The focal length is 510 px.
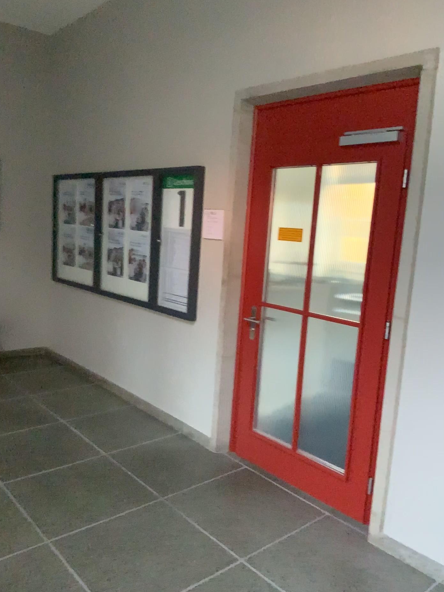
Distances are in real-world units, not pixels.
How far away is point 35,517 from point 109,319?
86.4 inches

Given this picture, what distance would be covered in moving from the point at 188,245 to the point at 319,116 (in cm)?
131

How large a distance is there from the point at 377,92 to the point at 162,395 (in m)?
2.72

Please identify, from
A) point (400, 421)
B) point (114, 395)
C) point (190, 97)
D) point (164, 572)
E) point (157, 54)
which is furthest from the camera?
point (114, 395)

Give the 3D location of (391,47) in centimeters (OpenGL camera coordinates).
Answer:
(83, 122, -249)

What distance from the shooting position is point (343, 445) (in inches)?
115

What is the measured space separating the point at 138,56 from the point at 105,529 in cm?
354

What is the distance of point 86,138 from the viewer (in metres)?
4.89

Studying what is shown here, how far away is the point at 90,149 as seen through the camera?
4.82 metres

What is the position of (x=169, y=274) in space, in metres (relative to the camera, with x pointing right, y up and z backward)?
(-0.41, 0.17, -3.95)

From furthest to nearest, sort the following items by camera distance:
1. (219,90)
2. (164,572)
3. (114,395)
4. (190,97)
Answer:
(114,395), (190,97), (219,90), (164,572)

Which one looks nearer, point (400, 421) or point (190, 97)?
point (400, 421)

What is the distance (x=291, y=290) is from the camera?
13.5 feet

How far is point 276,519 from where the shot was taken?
281 cm

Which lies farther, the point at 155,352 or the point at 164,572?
the point at 155,352

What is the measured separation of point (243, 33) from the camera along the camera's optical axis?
3.26 meters

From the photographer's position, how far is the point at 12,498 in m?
2.78

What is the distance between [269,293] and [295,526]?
1.90 meters

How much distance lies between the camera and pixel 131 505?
285 cm

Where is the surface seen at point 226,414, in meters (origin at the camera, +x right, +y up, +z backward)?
(0.03, -0.83, -3.57)

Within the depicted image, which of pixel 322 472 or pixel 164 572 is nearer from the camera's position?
pixel 164 572

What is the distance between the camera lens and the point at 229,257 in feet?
11.2

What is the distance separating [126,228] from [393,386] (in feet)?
8.82
